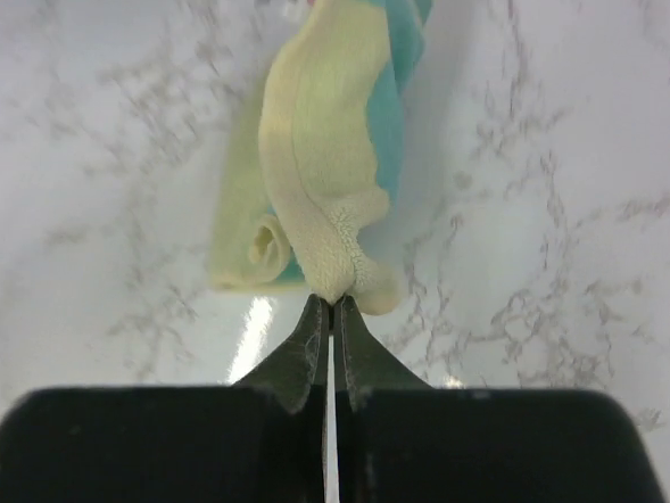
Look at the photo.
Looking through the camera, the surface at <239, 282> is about 32 cm away.
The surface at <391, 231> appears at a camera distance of 32 cm.
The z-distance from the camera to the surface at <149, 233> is 34 cm.
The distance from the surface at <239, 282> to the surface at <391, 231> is 12 cm.
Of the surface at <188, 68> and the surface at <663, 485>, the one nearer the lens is the surface at <663, 485>.
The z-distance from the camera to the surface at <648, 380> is 28 cm.
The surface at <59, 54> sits 39 cm from the camera.
